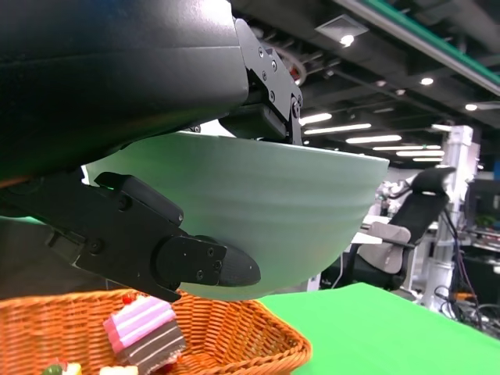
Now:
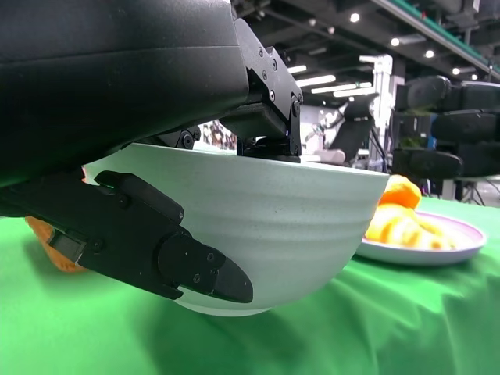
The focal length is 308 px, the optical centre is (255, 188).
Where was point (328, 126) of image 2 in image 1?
[392, 196]
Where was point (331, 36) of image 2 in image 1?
[399, 97]
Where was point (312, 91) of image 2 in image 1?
[374, 148]
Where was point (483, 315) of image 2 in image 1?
out of view
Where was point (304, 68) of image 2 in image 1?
[368, 126]
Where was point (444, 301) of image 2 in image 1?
out of view
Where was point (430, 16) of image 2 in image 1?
out of view
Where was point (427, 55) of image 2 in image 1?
out of view
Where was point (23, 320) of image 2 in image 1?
out of view
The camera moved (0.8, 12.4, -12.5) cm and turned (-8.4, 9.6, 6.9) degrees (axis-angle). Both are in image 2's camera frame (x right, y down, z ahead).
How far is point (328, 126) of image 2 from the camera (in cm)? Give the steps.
In image 1: (392, 196)
Lens distortion: small
With the camera's turn undone = (392, 196) rotated by (8.4, -9.6, -6.9) degrees = (332, 139)
Disparity in y = 139 − 126 = 13 px
Pixels from centre = 139 − 188 = -49 px
Depth = (focal length × move down − pixels from centre × move ahead) / disparity = (308 × 12.4 − (-49) × (-12.5)) / 13 = (3819.2 − 612.5) / 13 = 3206.7 / 13 = 246.7 cm
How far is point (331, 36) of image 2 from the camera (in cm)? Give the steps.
In image 1: (399, 97)
Lens distortion: small
With the camera's turn undone = (399, 97) rotated by (8.4, -9.6, -6.9) degrees = (332, 39)
Disparity in y = 39 − 36 = 3 px, too small to triangulate
Estimated depth ≈ 513.9 cm
